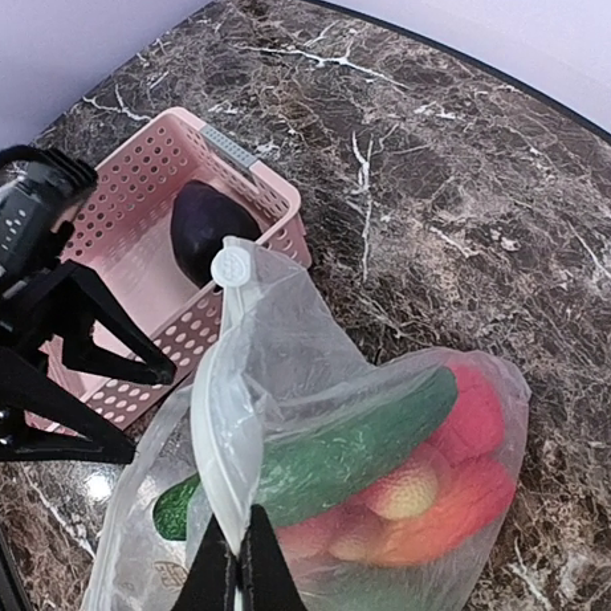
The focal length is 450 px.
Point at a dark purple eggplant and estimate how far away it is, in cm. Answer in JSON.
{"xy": [207, 216], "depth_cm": 35.3}
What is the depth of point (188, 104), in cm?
55.7
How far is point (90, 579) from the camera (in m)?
0.319
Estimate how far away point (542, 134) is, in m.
0.348
